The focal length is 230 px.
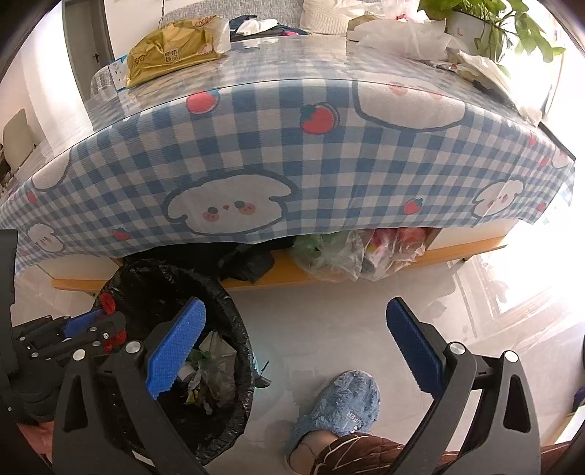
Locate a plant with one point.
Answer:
[489, 19]

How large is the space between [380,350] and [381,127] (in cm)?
46.8

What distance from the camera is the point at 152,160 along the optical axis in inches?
5.51

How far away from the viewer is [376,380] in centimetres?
39.7

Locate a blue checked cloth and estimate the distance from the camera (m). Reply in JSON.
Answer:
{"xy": [292, 154], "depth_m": 0.157}

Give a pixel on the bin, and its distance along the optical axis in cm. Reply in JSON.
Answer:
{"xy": [241, 329], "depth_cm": 22.7}

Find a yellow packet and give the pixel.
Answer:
(171, 50)

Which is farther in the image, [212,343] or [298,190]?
[212,343]

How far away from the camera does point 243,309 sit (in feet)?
1.641

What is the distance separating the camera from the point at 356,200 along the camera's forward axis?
8.10 inches

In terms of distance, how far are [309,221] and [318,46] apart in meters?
0.291

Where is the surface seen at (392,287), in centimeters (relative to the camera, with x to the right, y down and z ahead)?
(24.0, 12.6, 53.1)

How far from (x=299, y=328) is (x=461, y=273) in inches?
20.39

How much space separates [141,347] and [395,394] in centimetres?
51.7

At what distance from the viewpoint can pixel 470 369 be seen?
0.160 feet

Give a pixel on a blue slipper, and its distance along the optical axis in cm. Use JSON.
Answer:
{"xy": [336, 406], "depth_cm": 32.5}

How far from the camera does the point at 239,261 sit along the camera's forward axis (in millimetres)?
343

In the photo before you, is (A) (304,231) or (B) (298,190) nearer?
(B) (298,190)

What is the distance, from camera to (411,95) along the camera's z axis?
12.2 centimetres

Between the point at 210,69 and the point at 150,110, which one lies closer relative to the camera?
the point at 150,110

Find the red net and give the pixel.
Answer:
[107, 301]

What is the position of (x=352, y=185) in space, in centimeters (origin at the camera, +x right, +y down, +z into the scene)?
(4.7, -4.6, 19.0)

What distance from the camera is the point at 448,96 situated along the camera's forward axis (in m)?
0.126
